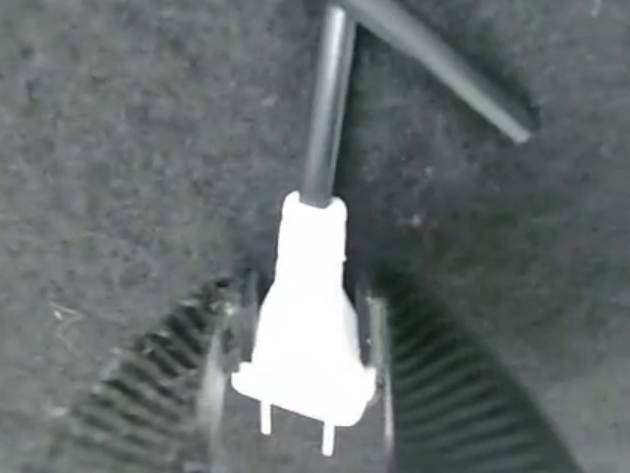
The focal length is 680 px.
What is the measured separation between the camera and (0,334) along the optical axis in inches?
5.22

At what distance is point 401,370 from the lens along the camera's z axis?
100 mm

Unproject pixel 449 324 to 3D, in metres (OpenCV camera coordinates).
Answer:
(0.021, 0.014, 0.107)

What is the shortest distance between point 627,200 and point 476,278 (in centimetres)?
2.6

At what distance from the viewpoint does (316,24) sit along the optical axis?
0.283ft

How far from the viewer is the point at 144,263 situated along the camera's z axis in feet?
0.38

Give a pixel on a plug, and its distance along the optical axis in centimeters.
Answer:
(308, 262), 10.5 centimeters

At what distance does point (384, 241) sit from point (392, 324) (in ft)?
0.04

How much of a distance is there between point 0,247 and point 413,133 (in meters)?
0.07

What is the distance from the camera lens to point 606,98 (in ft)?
0.29

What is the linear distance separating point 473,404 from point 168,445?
0.04 meters

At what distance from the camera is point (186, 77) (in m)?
0.09

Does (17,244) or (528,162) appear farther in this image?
(17,244)

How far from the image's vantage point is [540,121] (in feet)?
0.30

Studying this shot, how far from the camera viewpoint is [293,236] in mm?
103

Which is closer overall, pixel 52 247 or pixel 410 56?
pixel 410 56

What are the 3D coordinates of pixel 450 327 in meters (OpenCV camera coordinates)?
(0.021, 0.014, 0.106)

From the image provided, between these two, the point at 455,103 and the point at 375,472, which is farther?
the point at 375,472
